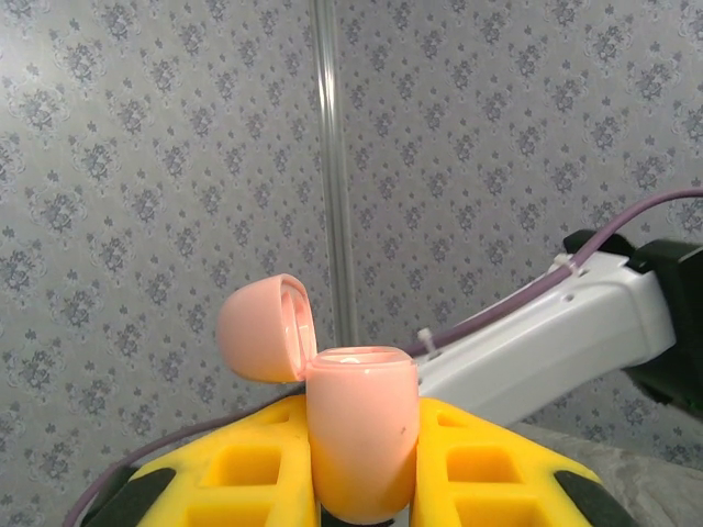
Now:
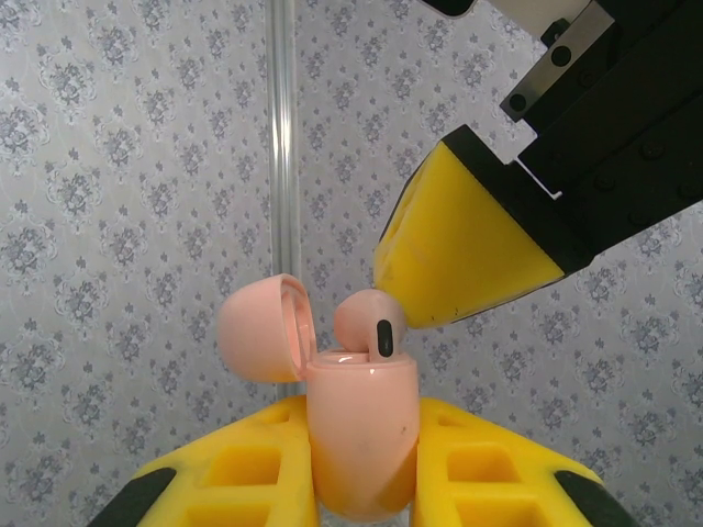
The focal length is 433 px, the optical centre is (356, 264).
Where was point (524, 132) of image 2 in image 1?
[537, 83]
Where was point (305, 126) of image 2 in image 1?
[348, 88]
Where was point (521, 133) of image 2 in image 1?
[534, 84]
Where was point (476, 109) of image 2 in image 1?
[495, 64]
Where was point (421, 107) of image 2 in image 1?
[447, 65]
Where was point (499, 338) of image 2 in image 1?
[516, 266]
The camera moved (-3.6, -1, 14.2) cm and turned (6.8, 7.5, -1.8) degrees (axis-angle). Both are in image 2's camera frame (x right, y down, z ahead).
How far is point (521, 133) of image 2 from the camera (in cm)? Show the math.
In image 1: (534, 84)
Lens distortion: small
Without the rotation = (534, 84) rotated by (-6.8, -7.5, 1.8) degrees = (470, 152)
Shift in x = 470 − 521 = -51 px
Pixels from centre = 470 − 356 = 114 px
Depth = (focal length × move right − pixels from centre × move ahead) ÷ shift = (433 × (-3.6) − 114 × 14.2) ÷ (-51) = (-1558.8 − 1618.8) ÷ (-51) = -3177.6 ÷ (-51) = 62.3 cm
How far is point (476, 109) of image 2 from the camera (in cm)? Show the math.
In image 1: (495, 64)
Lens distortion: small
Without the rotation = (495, 64) rotated by (-6.8, -7.5, 1.8) degrees = (435, 132)
Shift in x = 435 − 476 = -41 px
Pixels from centre = 435 − 356 = 79 px
Depth = (focal length × move right − pixels from centre × move ahead) ÷ shift = (433 × (-3.6) − 79 × 14.2) ÷ (-41) = (-1558.8 − 1121.8) ÷ (-41) = -2680.6 ÷ (-41) = 65.4 cm
